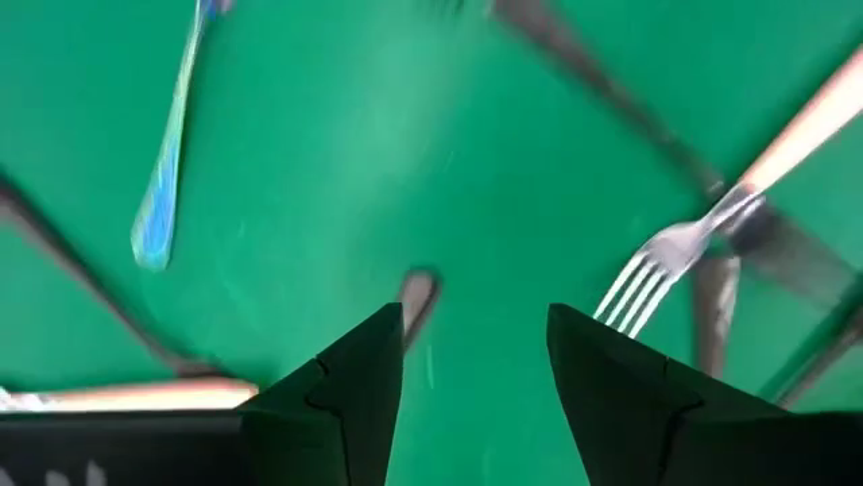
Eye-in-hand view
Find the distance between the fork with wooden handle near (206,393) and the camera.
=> around 9.0 inches
